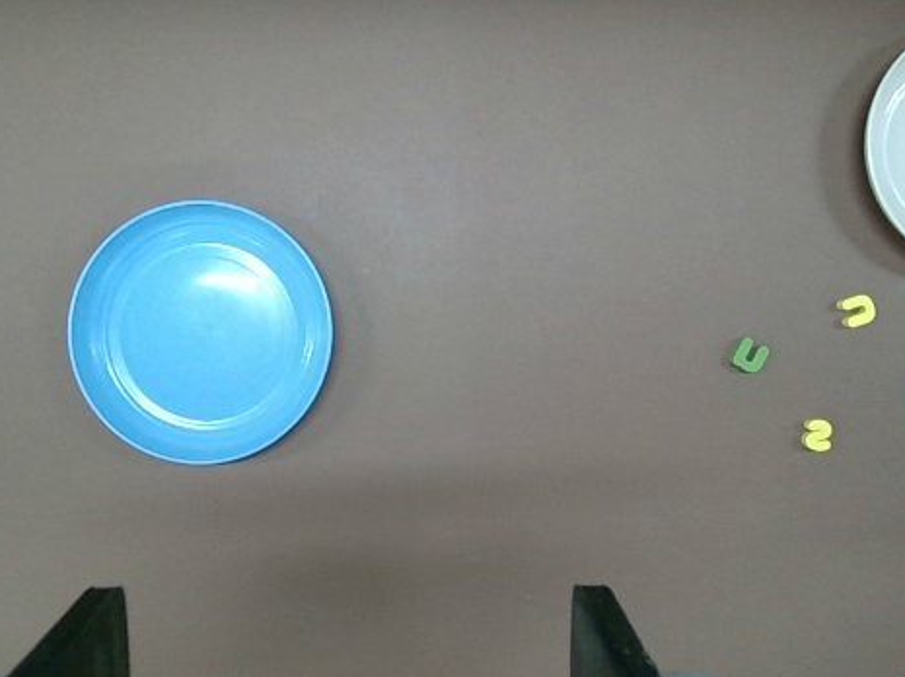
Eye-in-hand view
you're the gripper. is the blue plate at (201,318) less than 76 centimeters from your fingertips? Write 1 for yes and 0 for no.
1
